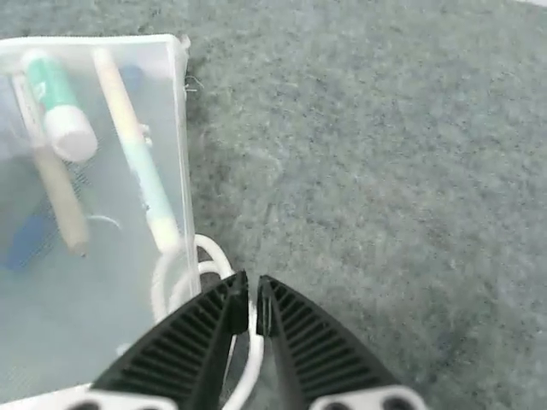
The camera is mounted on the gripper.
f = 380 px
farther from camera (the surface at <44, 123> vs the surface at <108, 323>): the surface at <44, 123>
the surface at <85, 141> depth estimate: 21.2 cm
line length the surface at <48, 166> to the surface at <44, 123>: 2.8 cm
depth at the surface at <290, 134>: 22.6 cm
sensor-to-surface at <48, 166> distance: 20.4 cm
